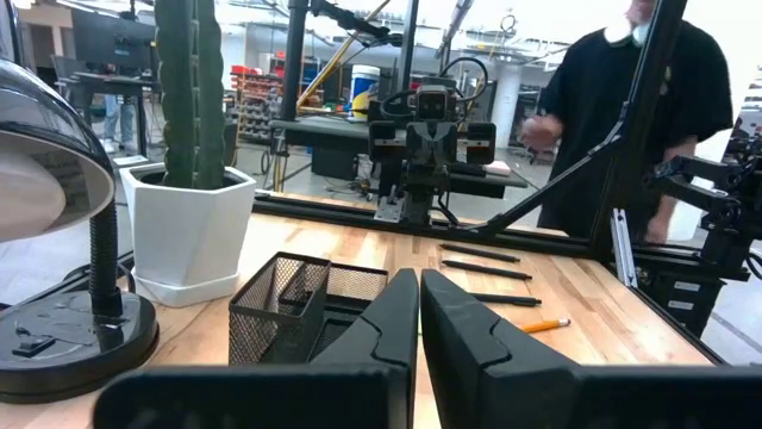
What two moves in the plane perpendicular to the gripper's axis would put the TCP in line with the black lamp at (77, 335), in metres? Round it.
Left: 0.26 m, down: 0.14 m.
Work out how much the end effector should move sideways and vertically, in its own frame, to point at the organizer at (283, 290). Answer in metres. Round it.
Left: 0.10 m, down: 0.13 m.
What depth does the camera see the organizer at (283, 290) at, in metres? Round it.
Approx. 0.36 m.
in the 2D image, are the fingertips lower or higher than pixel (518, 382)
Higher.
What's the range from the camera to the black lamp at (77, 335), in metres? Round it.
Approx. 0.31 m.
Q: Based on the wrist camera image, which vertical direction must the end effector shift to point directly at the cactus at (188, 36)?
Up.
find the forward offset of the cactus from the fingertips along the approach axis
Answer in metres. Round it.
Approx. 0.31 m.
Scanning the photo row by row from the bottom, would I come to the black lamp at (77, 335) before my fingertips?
Yes.
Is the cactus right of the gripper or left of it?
Left.
